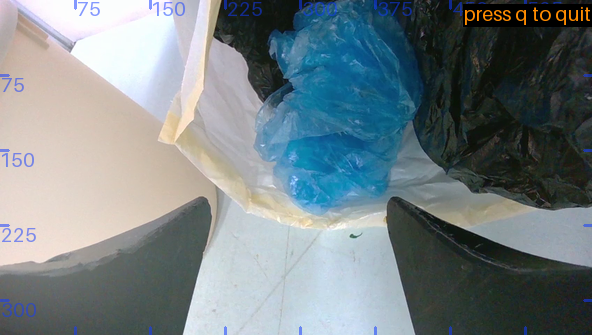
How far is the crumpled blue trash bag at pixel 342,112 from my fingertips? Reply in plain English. I'd put it at 6.5 cm.
